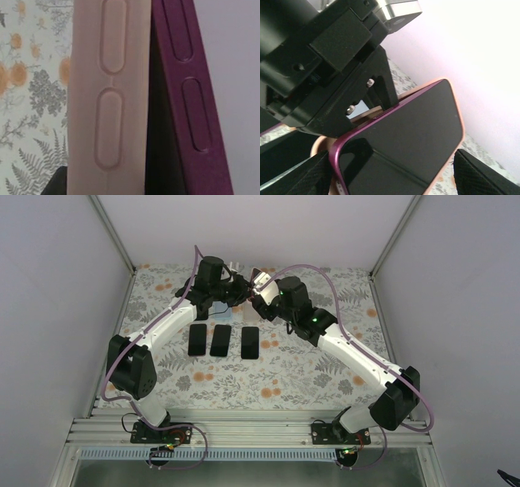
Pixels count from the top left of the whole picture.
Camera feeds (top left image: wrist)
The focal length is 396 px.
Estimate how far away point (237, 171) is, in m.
0.667
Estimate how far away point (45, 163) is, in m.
0.508
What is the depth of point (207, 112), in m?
0.070
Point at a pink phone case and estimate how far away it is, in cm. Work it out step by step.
Pixel: (109, 53)
Endpoints: (73, 44), (149, 45)
Span in the image = √((149 - 73)² + (45 - 44)²) = 76 px
True span ≈ 1.2 cm
Depth = focal length · true span / span in the image = 396 · 1.2 / 76 = 6.3 cm
